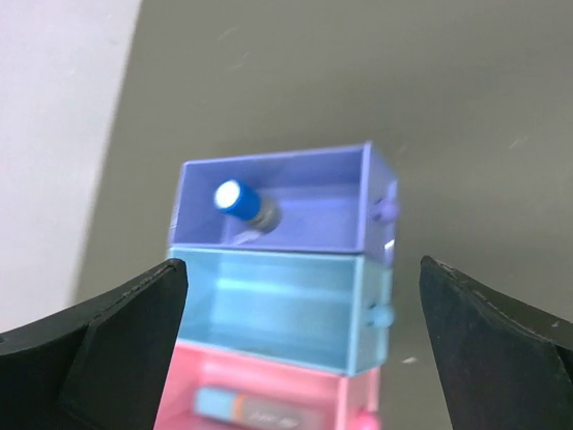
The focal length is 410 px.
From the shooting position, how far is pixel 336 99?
1.244 feet

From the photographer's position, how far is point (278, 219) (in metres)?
0.371

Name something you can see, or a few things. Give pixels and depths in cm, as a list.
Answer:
- blue-capped bottle (236,197): 32.2 cm
- light-blue bin (273,309): 35.9 cm
- purple-blue bin (313,169): 32.4 cm
- beige eraser (257,412): 33.0 cm
- pink bin (221,376): 36.5 cm

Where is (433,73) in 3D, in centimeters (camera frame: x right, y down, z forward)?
(12.5, -12.1, 34.0)

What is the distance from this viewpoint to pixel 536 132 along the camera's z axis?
293 mm

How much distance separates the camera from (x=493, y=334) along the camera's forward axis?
0.089 meters

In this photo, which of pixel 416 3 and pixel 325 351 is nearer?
pixel 325 351

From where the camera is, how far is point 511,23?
1.043ft

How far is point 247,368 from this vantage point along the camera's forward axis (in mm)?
356

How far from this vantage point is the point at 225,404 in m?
0.344

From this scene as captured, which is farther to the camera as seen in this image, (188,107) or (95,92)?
(95,92)

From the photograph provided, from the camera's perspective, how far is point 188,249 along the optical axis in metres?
0.331

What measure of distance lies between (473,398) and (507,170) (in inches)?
9.57

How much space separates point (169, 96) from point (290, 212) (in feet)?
0.755

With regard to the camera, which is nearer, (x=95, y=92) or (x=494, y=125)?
(x=494, y=125)

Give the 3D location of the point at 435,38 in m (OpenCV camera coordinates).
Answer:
(0.129, -0.153, 0.345)

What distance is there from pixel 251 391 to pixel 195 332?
0.070 m

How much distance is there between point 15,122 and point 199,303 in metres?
0.279
